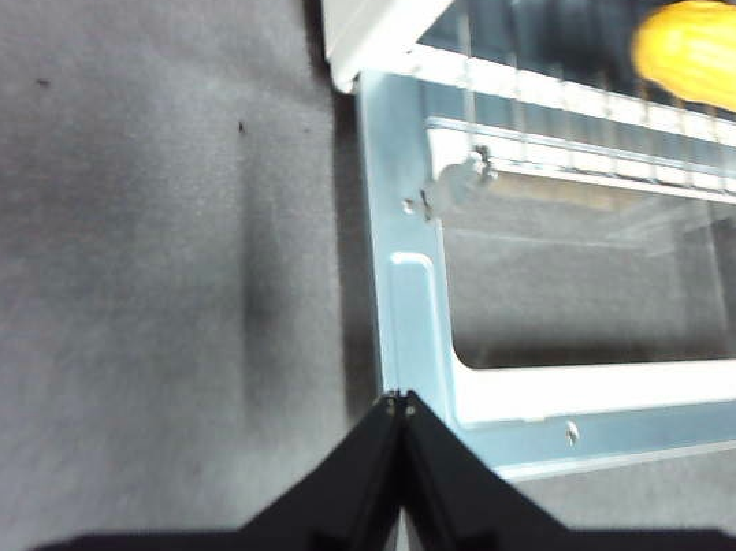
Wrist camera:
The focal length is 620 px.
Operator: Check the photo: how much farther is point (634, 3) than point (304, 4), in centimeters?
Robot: 6.4 cm
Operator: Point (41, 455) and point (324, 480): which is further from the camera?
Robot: point (41, 455)
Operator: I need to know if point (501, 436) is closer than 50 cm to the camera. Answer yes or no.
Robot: yes
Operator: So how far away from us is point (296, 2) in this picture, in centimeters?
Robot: 28.8 cm
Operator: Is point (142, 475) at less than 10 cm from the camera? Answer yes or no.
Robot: no
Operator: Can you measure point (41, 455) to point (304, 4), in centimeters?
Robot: 21.5 cm
